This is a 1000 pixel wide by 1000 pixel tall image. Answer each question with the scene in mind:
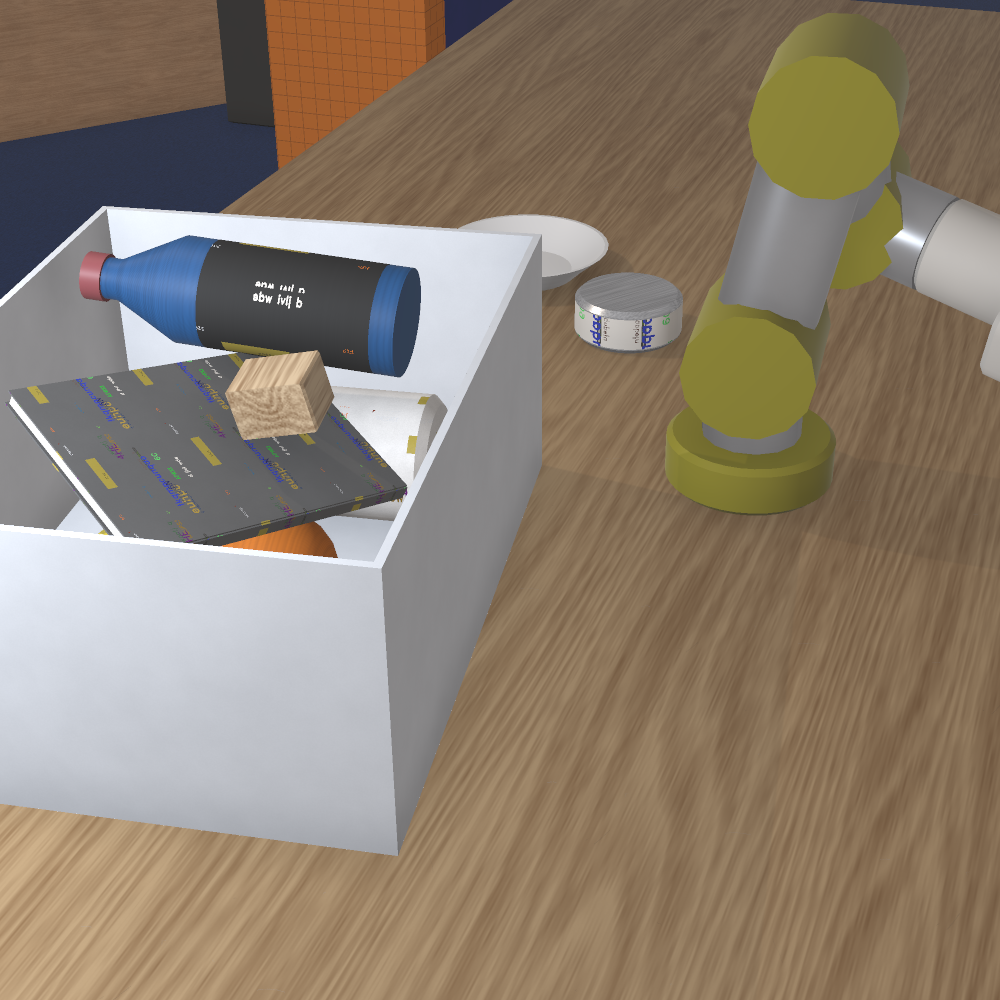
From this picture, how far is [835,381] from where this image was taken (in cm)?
129.3

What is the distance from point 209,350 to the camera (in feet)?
3.91

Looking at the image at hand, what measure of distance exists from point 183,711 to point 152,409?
218 millimetres

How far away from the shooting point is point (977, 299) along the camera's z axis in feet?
3.60

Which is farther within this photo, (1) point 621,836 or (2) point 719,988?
(1) point 621,836

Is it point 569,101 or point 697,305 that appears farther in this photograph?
point 569,101

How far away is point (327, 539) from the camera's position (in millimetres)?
986

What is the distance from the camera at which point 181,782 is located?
0.86 meters

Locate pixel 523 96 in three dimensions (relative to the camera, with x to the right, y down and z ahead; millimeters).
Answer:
(26, -446, 1899)

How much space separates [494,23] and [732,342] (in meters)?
1.20

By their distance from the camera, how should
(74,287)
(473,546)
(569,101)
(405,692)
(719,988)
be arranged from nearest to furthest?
(719,988) → (405,692) → (473,546) → (74,287) → (569,101)

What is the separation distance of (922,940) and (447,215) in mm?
955

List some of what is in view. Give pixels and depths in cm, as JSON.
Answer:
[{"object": "book", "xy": [195, 456], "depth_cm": 96.6}, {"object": "bottle", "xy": [267, 300], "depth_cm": 102.5}]

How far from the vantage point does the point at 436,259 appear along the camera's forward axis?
1.12m

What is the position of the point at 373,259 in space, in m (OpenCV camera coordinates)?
(-0.083, -0.158, 1.131)

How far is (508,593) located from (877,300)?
526 millimetres

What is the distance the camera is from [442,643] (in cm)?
91.2

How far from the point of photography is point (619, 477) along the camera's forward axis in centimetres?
117.3
